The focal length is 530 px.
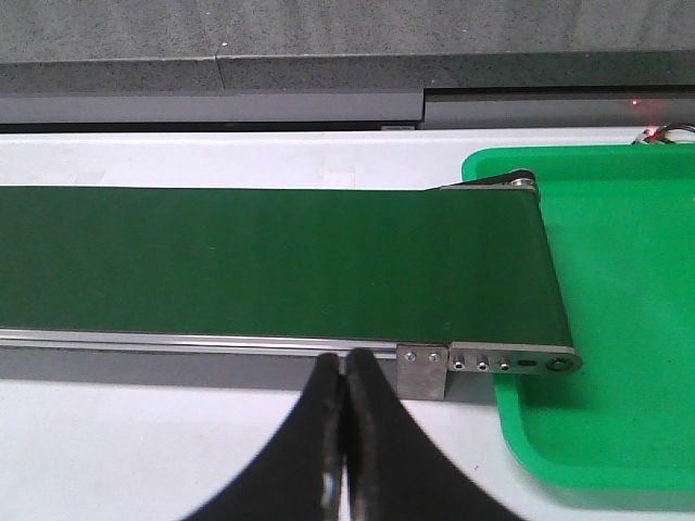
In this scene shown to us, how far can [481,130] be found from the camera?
59.8 cm

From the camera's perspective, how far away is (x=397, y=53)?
0.539 metres

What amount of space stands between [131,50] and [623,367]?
1.889 feet

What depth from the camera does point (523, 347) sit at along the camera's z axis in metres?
0.327

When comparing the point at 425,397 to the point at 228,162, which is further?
the point at 228,162

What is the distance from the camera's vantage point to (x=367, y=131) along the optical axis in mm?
608

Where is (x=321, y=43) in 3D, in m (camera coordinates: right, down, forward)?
(-0.023, -0.213, 0.561)

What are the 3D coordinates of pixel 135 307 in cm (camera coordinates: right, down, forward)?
(-14.4, 4.1, 37.0)

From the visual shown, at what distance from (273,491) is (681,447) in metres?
0.370

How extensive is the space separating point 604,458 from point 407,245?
0.187 m

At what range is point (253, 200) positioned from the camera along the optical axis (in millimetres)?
437

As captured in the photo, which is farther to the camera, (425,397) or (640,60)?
(640,60)

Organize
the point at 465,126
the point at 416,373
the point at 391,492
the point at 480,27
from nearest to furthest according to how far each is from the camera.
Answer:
the point at 391,492
the point at 416,373
the point at 480,27
the point at 465,126

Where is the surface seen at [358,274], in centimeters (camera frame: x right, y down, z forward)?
(1.1, 1.9, 37.9)

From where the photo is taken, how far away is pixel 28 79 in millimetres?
596

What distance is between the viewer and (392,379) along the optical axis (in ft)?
1.232

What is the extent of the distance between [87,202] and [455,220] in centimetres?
30.1

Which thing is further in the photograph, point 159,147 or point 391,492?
point 159,147

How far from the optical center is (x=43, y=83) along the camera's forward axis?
0.599m

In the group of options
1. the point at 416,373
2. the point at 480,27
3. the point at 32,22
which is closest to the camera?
the point at 416,373

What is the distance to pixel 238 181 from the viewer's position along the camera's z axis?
56.5cm

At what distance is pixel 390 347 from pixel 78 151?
18.48 inches

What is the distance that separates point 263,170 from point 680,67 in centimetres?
42.8
